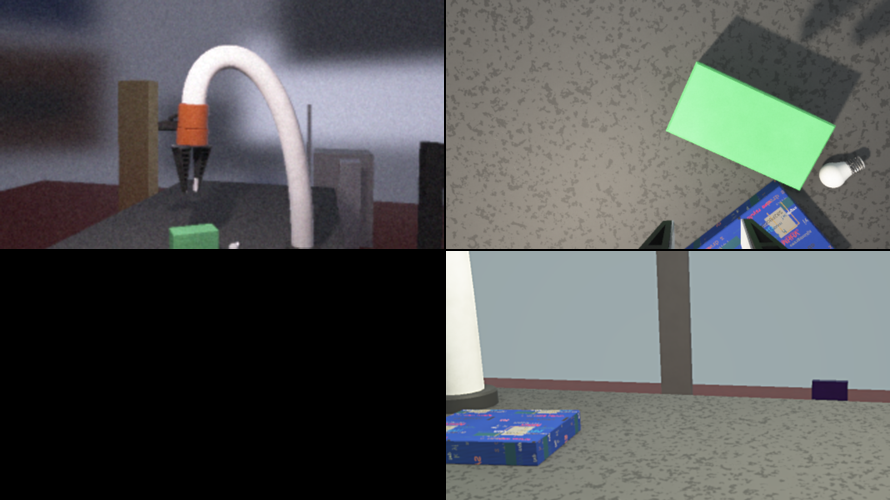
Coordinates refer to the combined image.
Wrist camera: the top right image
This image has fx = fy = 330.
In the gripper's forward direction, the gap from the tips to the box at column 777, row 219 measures 15.1cm.
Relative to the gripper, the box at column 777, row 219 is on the right.
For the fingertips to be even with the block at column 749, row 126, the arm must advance 10.5cm.
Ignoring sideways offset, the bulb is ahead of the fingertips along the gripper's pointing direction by 14.9cm.
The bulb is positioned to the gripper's right.
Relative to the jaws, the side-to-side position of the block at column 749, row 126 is 3.8cm to the right.
